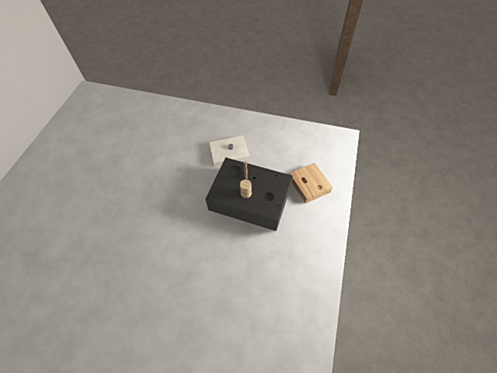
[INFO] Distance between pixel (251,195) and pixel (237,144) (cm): 21.1
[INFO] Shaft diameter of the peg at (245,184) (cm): 2.7
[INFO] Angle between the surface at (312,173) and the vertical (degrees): 90
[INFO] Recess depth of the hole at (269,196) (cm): 0.9
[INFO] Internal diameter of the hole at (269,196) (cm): 2.6
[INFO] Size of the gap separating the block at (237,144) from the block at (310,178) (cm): 13.2
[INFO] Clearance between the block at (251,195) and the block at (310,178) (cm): 1.0
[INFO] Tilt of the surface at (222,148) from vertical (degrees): 90
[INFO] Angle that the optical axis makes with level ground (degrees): 58
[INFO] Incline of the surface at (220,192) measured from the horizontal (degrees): 0
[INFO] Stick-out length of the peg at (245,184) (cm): 4.4
